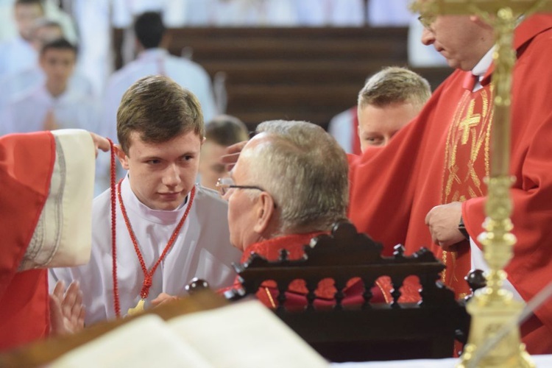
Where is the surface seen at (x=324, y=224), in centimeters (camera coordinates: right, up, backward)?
(12, -10, -441)

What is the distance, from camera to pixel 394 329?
3988mm

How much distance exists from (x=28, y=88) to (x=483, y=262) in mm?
14336

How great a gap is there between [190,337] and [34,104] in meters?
15.7

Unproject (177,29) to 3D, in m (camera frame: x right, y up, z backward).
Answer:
(-1.16, 1.82, -21.07)

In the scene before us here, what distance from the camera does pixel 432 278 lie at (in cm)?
402

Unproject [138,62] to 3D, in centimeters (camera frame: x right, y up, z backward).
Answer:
(-128, 114, -1667)

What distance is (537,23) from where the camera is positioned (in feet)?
17.8

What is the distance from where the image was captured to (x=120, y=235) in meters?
5.82

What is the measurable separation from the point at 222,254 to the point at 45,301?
3.86ft

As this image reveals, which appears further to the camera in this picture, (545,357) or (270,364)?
(545,357)

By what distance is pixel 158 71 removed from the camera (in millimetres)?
16321

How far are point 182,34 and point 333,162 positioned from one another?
16822mm

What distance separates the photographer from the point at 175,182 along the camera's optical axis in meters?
5.52

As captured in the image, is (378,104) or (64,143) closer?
(64,143)

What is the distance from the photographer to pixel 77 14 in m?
21.1

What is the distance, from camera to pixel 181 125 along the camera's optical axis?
18.1 feet

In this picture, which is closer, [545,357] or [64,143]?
[545,357]

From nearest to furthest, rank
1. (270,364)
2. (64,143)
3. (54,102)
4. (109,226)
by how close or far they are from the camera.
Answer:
1. (270,364)
2. (64,143)
3. (109,226)
4. (54,102)

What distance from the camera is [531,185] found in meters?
5.02

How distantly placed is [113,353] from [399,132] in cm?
378

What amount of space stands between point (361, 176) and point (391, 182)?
0.56 ft

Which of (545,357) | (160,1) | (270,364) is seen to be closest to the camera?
(270,364)
